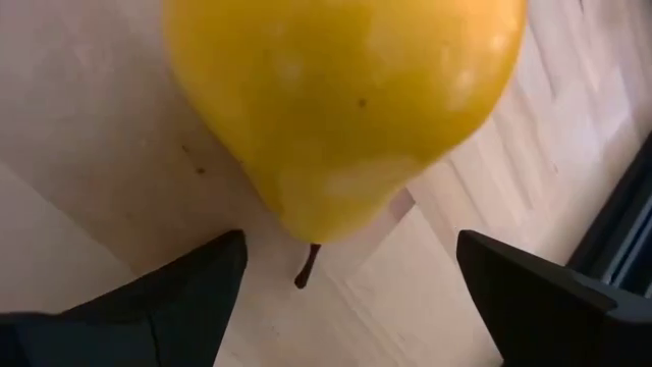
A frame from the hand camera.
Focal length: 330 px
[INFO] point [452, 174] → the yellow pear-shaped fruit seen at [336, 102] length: 4.4 inches.
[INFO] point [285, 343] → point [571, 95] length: 8.0 inches.
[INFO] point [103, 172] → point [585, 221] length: 10.0 inches.
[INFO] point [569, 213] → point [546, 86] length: 3.1 inches.
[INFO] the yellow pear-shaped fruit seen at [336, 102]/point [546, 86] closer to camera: The yellow pear-shaped fruit seen at [336, 102].
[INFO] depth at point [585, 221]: 8.1 inches.
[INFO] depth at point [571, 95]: 7.5 inches.
